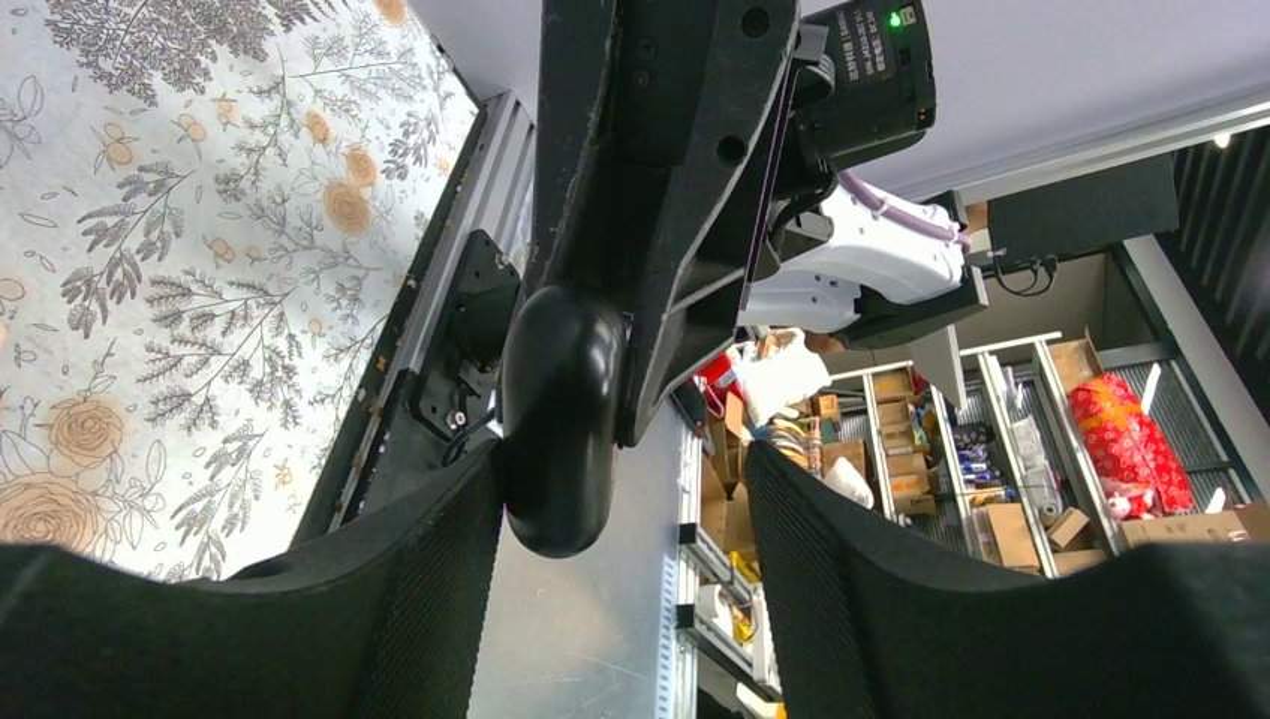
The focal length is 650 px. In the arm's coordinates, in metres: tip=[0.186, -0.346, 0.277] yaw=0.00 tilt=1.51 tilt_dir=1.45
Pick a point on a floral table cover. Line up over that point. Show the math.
Floral table cover: at (235, 131)
Going straight down, the gripper lands at: (628, 447)
Offset right in the image: about -0.008 m
Offset up in the image: about 0.256 m
Image right, in the arm's axes = (cos(yaw), sin(yaw)) = (cos(0.00), sin(0.00)) = (1.000, 0.000)
Image up, in the arm's axes = (-sin(yaw), cos(yaw)) = (0.000, 1.000)
Move = offset right * image right + offset up * image up = -0.008 * (1.000, 0.000) + 0.256 * (0.000, 1.000) = (-0.008, 0.256) m
Goal = tip + move = (0.186, -0.346) + (-0.008, 0.256) = (0.178, -0.090) m
Distance to move = sqrt((-0.008)^2 + 0.256^2) = 0.256 m
Lined up before the move (within 0.02 m)? 0.256 >= 0.02, so no
